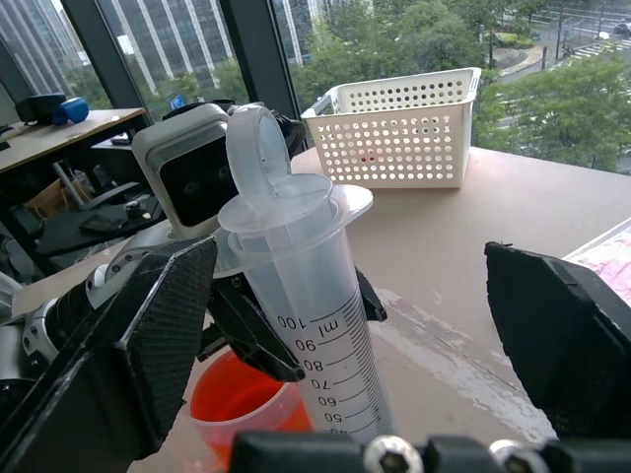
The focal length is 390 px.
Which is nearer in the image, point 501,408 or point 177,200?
point 177,200

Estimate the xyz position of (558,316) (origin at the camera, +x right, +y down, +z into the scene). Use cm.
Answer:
(4.6, 1.4, 7.1)

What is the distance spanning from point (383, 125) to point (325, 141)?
0.308ft

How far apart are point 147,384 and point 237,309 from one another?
0.105 metres

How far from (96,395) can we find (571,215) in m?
0.485

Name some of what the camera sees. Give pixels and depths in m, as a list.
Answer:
- barrel (314,326): 0.148 m

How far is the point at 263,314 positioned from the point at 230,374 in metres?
0.151

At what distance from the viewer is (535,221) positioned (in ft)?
1.411

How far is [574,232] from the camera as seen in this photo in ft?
1.311

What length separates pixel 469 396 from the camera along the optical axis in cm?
29.3

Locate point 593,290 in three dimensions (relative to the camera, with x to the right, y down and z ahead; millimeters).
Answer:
(51, 9, 70)

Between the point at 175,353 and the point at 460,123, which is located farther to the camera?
the point at 460,123

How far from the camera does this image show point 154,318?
6.6cm

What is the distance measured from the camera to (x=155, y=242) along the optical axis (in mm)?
269

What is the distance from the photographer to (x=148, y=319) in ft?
0.212

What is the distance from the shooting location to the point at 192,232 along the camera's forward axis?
19.4cm

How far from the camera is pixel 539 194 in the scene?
0.468 metres

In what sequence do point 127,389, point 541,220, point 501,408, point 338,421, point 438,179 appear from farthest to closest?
point 438,179, point 541,220, point 501,408, point 338,421, point 127,389
